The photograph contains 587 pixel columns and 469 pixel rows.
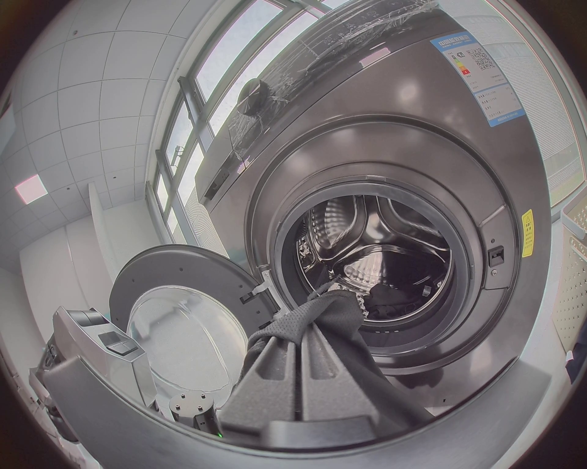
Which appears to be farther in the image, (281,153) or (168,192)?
(168,192)

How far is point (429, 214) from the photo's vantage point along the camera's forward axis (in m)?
0.139

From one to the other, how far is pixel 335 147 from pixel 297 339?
0.643 ft

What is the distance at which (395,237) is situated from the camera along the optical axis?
1.364 ft

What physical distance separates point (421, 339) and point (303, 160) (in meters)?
0.333

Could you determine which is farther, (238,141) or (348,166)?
(238,141)

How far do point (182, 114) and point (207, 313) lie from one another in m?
2.493

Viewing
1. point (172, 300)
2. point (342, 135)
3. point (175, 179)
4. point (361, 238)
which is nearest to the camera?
point (342, 135)

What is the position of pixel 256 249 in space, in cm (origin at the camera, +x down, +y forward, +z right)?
(3.4, 33.4, -8.0)

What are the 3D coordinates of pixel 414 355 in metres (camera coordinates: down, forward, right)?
(0.219, 0.197, 0.216)

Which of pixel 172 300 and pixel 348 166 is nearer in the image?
pixel 348 166

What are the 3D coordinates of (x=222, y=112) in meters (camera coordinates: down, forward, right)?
(-1.144, 1.189, -0.673)

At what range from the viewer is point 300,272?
1.217ft

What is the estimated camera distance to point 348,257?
53.7 centimetres

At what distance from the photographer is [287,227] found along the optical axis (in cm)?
25.5

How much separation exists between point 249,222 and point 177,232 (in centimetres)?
318.5

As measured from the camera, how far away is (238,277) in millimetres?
308

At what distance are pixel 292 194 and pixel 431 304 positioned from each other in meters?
0.315

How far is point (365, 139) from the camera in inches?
6.05

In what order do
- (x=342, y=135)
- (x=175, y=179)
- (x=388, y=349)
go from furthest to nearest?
(x=175, y=179) > (x=388, y=349) > (x=342, y=135)

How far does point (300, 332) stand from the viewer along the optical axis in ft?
0.214

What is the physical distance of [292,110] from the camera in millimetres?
175

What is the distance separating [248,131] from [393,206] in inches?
15.75
